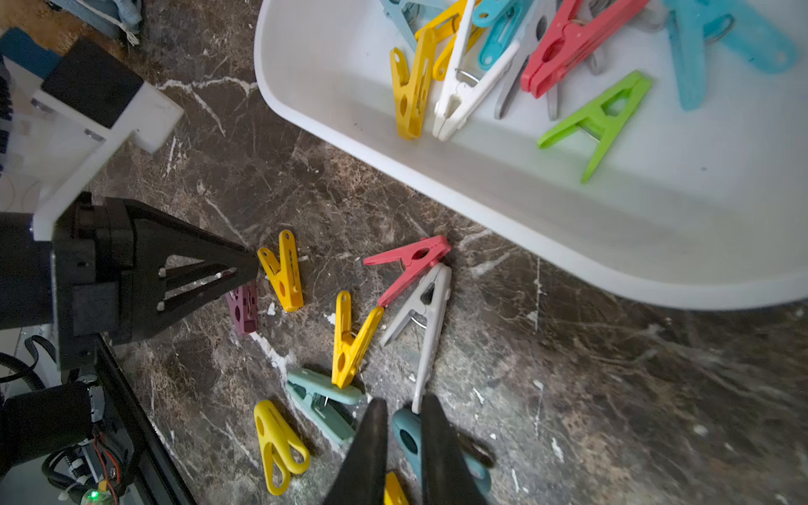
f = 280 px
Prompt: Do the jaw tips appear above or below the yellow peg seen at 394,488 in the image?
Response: above

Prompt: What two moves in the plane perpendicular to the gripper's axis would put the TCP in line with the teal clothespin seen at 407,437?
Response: 2 millimetres to the right, 73 millimetres down

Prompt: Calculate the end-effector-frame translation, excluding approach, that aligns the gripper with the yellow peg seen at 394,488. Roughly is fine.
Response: 6 millimetres to the left, 103 millimetres down

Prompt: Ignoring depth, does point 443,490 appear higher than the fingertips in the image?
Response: no

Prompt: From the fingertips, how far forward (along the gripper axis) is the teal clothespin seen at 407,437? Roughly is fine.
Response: around 38 millimetres

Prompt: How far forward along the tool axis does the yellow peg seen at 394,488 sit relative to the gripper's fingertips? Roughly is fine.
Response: around 28 millimetres

